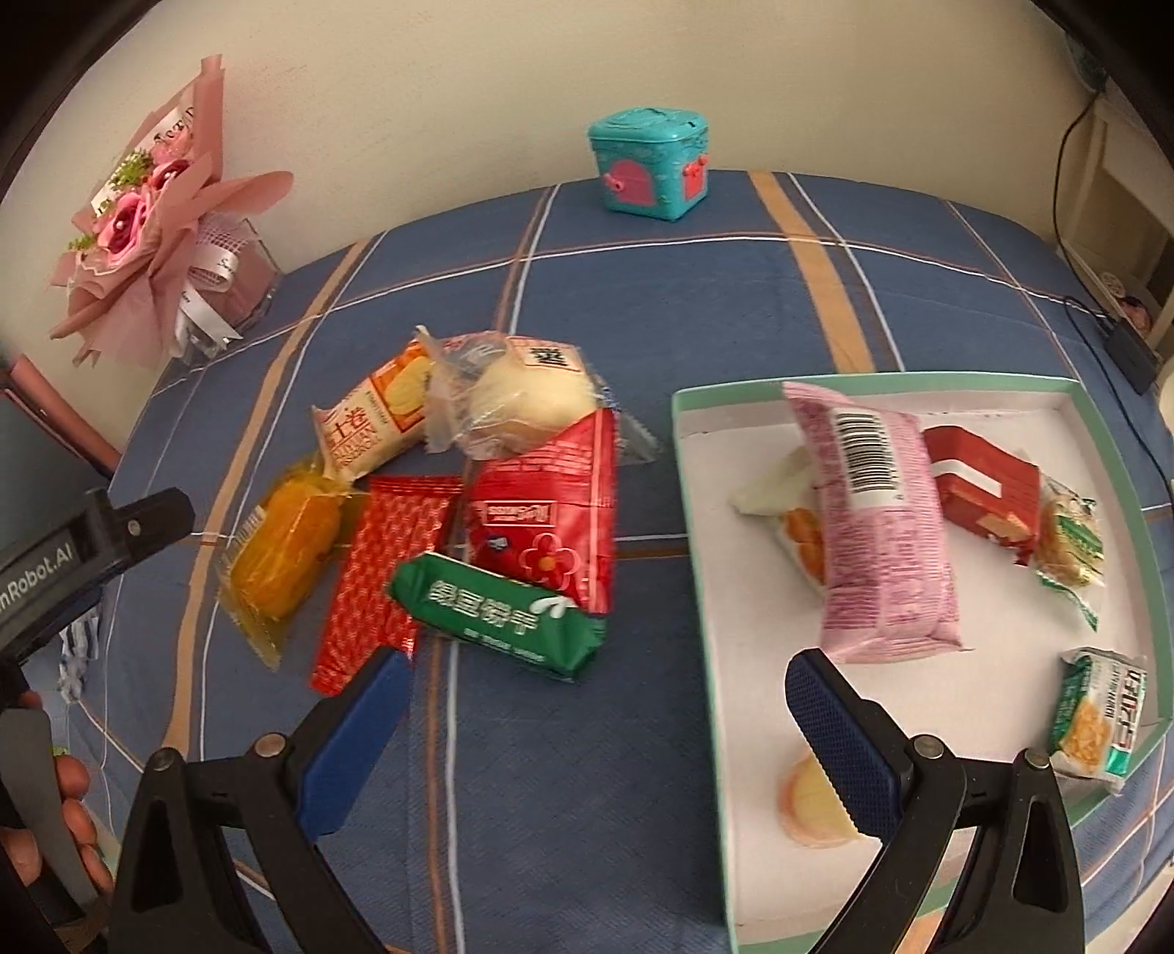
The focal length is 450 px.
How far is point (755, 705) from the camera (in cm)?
15.4
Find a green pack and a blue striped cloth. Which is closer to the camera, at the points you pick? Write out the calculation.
Green pack: at (500, 613), depth ≈ 14.6 cm
Blue striped cloth: at (661, 279), depth ≈ 26.0 cm
Depths: 14.6 < 26.0
Closer to the camera: green pack
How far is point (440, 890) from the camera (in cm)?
13.7
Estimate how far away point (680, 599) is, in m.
0.179
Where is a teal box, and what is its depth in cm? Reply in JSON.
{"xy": [650, 162], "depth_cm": 25.4}
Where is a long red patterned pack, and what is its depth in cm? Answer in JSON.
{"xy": [375, 580], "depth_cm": 19.6}
